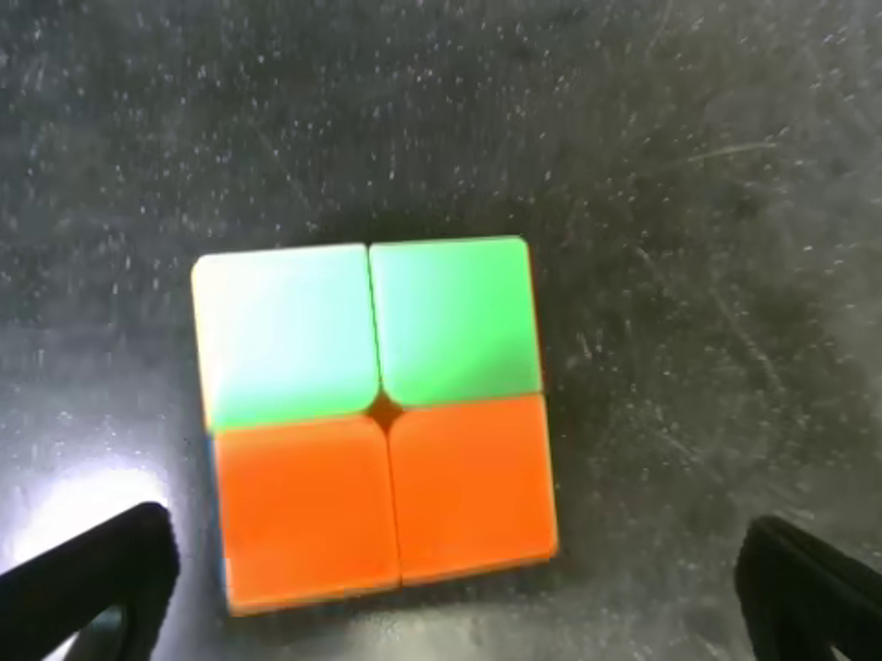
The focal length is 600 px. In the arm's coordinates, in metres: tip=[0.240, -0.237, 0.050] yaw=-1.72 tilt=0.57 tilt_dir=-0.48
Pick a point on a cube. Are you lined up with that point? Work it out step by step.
Cube: at (373, 421)
Spot straight below the gripper: (459, 520)
Error right in the picture ~ -0.015 m
Error up in the picture ~ 0.017 m
Picture right, in the arm's axes = (cos(yaw), sin(yaw)) = (cos(-1.72), sin(-1.72)) = (-0.149, -0.989)
Picture up, in the arm's axes = (-sin(yaw), cos(yaw)) = (0.989, -0.149)
Move = error right * picture right + error up * picture up = -0.015 * (-0.149, -0.989) + 0.017 * (0.989, -0.149) = (0.019, 0.012) m
Target = tip + move = (0.240, -0.237) + (0.019, 0.012) = (0.259, -0.225) m
Length of the move = sqrt(0.019**2 + 0.012**2) = 0.022 m
Lined up (within 0.02 m)? 0.022 >= 0.02, so no
